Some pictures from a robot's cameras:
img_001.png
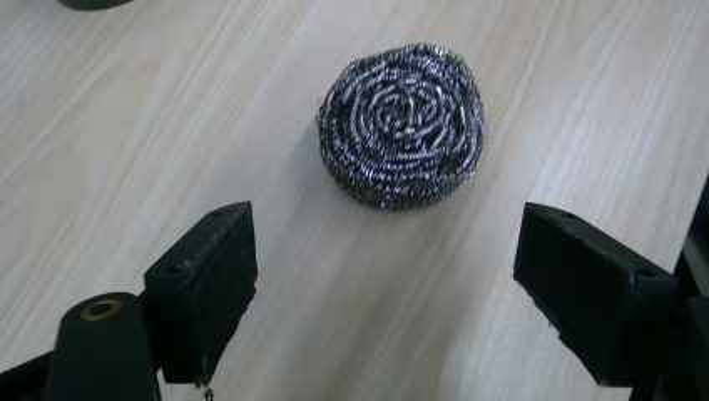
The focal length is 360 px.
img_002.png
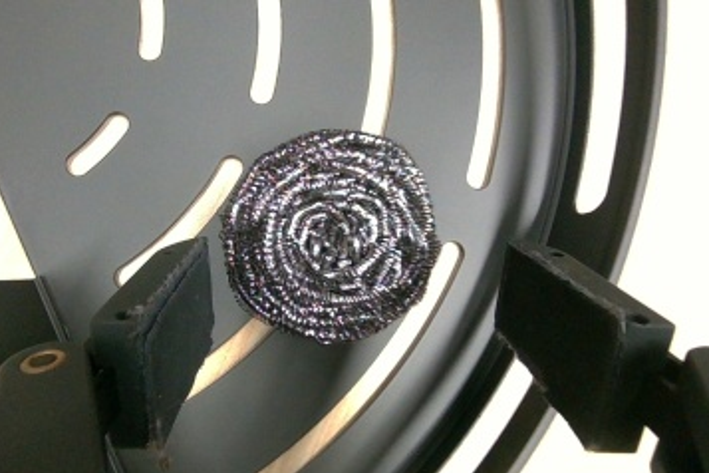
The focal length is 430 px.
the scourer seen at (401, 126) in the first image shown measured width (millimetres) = 56
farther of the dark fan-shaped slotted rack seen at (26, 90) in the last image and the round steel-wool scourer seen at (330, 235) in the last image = dark fan-shaped slotted rack
